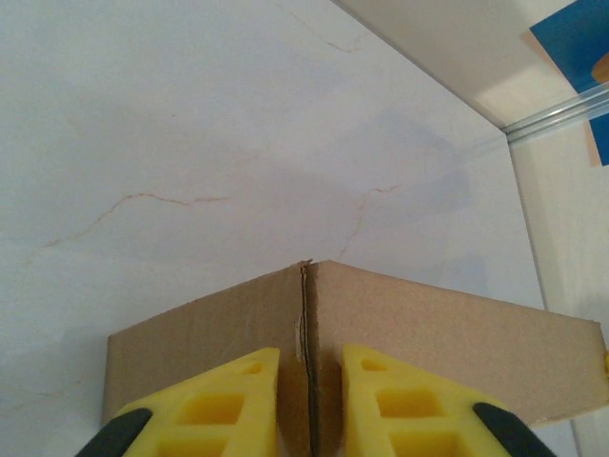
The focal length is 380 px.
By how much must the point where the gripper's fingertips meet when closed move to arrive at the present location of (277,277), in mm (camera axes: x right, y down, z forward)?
(-10, -20, 16)

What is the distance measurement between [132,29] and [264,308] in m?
0.24

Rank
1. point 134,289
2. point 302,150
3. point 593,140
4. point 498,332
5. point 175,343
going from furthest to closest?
point 593,140 → point 302,150 → point 134,289 → point 498,332 → point 175,343

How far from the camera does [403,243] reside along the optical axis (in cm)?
41.0

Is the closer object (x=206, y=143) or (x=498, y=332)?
(x=498, y=332)

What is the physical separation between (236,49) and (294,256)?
18.0 cm

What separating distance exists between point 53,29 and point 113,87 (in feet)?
0.14

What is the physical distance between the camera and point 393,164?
1.430 ft

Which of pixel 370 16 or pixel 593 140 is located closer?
pixel 370 16

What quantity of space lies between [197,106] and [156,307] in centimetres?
14.7

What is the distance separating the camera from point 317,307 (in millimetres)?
98

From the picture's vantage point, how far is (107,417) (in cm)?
18.2

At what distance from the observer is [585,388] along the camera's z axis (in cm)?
22.5

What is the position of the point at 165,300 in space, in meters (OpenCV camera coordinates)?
(-0.084, 0.043, 0.224)

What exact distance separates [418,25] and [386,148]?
22.2cm

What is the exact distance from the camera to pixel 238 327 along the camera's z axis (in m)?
0.12

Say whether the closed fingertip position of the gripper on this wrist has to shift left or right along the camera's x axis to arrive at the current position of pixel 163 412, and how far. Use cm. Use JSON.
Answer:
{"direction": "left", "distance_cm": 2.5}

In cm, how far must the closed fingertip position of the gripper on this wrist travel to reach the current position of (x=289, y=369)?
0.7

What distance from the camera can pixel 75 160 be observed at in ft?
0.69

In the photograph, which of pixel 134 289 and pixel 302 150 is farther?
pixel 302 150

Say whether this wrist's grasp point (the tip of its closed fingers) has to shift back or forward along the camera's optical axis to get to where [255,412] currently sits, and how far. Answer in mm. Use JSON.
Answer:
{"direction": "back", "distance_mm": 31}

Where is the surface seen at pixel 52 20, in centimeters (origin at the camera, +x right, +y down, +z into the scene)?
(-15.0, -12.3, 22.0)

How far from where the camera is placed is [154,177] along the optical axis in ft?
0.78

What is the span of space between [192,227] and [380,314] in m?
0.17

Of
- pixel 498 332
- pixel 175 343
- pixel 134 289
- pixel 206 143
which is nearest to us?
pixel 175 343

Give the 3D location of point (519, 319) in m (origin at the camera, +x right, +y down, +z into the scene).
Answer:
(0.110, 0.047, 0.190)

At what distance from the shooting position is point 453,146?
1.852ft
